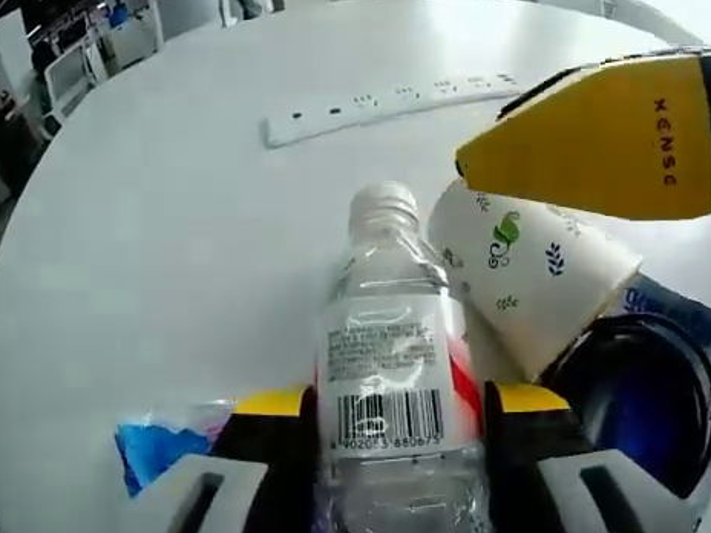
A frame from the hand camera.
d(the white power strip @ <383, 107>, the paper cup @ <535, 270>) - 8 in
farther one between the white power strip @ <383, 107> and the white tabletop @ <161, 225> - the white power strip
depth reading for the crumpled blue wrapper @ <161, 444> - 3 in
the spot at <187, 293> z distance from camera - 7 in
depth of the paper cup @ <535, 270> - 4 in
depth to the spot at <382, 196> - 5 in
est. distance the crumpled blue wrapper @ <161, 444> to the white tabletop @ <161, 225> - 6 in
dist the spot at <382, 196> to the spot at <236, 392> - 4 in
